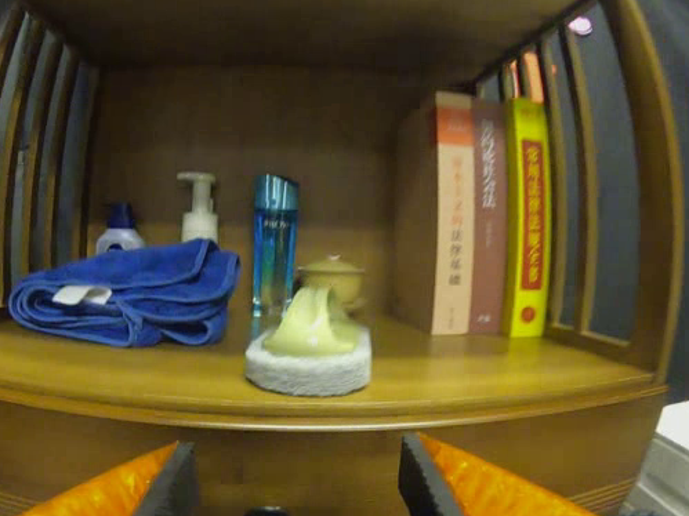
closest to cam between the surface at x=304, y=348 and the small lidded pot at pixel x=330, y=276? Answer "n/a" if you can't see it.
The surface at x=304, y=348 and the small lidded pot at pixel x=330, y=276 differ in depth, and the closer of them is the surface at x=304, y=348.
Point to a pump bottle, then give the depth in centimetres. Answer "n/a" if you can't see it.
x=196, y=207, 54.5 centimetres
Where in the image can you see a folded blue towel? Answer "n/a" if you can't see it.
x=127, y=293
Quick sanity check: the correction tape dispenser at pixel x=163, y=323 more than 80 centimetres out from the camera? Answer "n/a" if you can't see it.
n/a
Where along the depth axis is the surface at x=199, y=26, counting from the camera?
Relative to the camera, the surface at x=199, y=26 sits at a depth of 44.3 centimetres.
